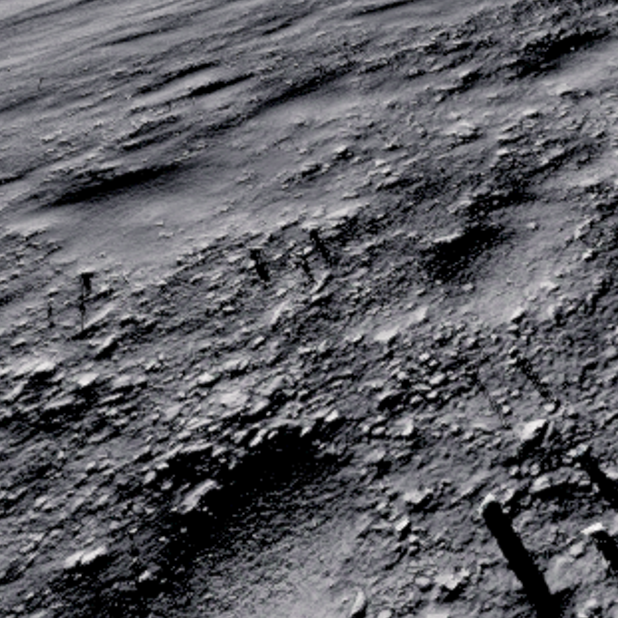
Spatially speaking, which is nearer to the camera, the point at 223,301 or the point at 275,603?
the point at 275,603

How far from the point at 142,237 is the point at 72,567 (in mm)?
2069

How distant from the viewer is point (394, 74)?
16.4ft

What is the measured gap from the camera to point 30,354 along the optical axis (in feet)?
10.6

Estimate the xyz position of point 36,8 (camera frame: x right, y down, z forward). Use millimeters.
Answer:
(-7045, -8045, 17629)

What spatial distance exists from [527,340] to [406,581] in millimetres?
915

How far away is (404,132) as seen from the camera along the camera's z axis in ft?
13.1

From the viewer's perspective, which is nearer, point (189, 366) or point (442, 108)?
point (189, 366)

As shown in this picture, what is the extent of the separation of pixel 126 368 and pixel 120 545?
87 centimetres

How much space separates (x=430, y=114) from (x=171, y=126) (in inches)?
92.0

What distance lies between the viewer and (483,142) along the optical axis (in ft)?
11.7

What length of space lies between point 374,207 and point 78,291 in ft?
5.17

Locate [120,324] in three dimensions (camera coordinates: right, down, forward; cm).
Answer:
(-83, 5, 318)

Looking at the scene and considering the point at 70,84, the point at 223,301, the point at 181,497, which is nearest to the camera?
the point at 181,497

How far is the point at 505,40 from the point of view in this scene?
4.93 meters

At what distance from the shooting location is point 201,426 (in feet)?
8.09

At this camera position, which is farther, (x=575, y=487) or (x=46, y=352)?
(x=46, y=352)

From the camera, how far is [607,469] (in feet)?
5.71

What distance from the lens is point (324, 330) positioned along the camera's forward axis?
2.65 m

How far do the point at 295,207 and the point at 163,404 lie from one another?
1.41 metres

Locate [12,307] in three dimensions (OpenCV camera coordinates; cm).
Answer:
(-147, -5, 365)

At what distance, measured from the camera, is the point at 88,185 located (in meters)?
4.81

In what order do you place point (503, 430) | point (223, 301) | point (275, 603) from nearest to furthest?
point (275, 603), point (503, 430), point (223, 301)
